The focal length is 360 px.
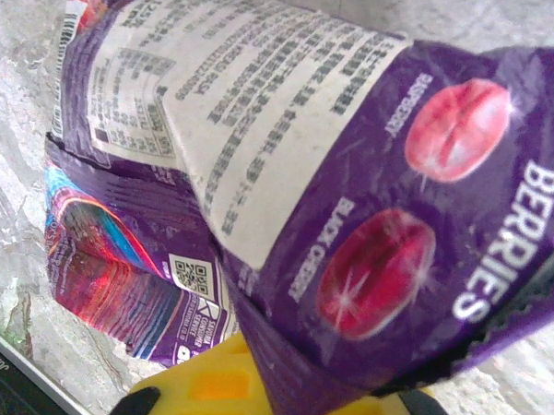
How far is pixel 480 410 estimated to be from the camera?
98 millimetres

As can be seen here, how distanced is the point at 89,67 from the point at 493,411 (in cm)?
13.4

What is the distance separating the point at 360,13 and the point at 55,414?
23.9cm

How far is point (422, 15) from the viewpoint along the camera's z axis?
88 mm

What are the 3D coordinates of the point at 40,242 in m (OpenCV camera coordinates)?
(-0.117, 0.017, 0.176)

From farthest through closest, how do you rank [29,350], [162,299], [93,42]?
[29,350] → [162,299] → [93,42]

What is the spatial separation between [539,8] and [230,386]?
10.2cm

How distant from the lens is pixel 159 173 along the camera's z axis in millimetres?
75

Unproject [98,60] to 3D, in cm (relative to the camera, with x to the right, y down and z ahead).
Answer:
(-3.9, -3.2, 7.8)

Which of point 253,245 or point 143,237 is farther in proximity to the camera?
point 143,237

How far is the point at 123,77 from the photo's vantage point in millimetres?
73

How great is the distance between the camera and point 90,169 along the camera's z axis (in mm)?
88

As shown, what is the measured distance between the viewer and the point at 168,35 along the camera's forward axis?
72 mm

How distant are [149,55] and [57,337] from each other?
0.17 m

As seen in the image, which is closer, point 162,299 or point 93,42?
point 93,42

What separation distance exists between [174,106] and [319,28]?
2.9 cm

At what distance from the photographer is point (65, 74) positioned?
8.5 centimetres

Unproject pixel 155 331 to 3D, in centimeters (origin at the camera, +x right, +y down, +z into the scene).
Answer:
(-3.6, 3.7, 10.6)

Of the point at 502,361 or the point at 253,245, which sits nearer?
the point at 253,245

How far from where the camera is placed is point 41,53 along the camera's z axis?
15.0cm

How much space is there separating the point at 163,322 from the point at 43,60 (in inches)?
4.89

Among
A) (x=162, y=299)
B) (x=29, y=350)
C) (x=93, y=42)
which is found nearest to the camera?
(x=93, y=42)

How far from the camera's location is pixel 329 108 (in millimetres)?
52
